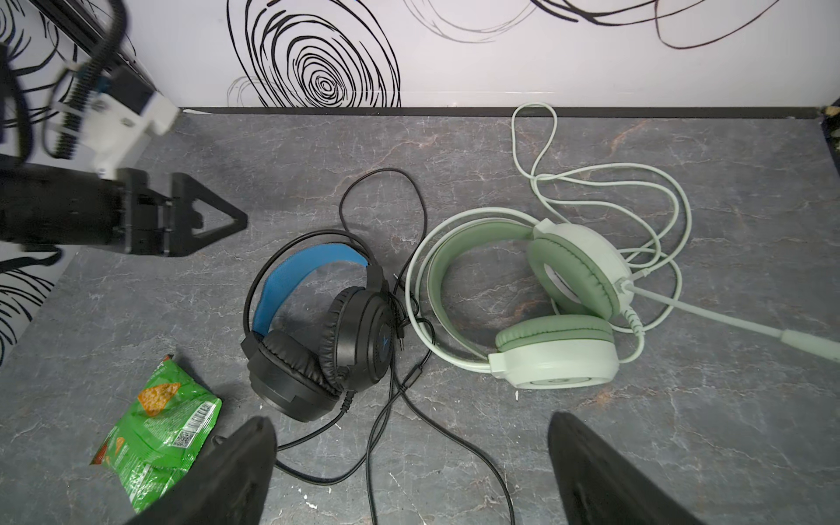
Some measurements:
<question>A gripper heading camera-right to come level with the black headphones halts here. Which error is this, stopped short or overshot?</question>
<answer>Overshot</answer>
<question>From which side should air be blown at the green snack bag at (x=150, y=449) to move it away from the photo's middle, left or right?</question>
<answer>Right</answer>
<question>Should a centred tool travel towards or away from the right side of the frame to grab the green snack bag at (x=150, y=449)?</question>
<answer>Away from</answer>
